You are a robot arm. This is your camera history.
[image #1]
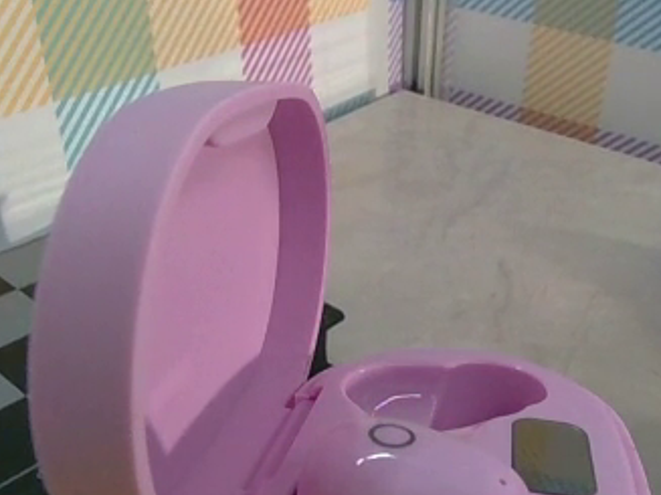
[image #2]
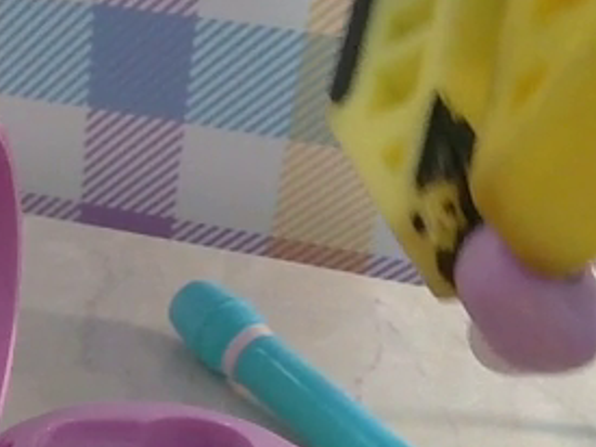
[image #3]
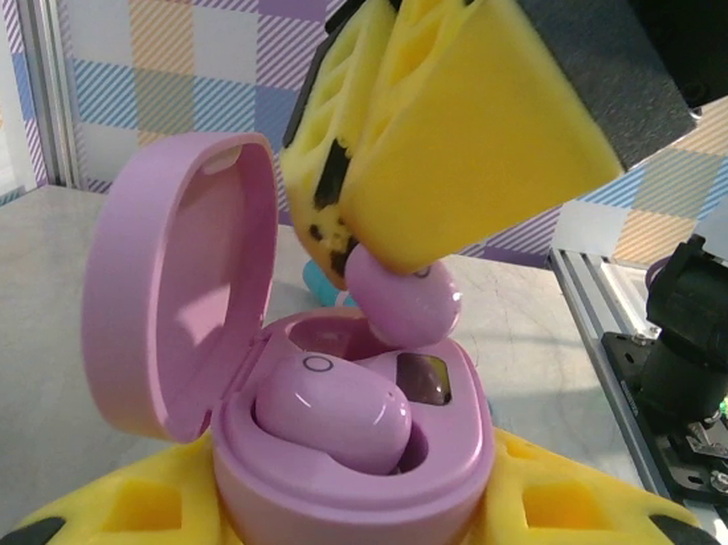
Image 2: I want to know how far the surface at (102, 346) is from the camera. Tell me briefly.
About 21 in.
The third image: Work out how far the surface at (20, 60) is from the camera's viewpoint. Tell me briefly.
Close to 26 in.
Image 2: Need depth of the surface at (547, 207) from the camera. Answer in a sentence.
It's roughly 4 in from the lens.
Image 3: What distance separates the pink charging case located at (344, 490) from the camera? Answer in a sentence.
It's about 2 in away.
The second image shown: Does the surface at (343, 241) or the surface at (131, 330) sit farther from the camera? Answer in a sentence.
That would be the surface at (343, 241).
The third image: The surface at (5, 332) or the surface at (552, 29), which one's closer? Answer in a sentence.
The surface at (552, 29) is the nearer one.
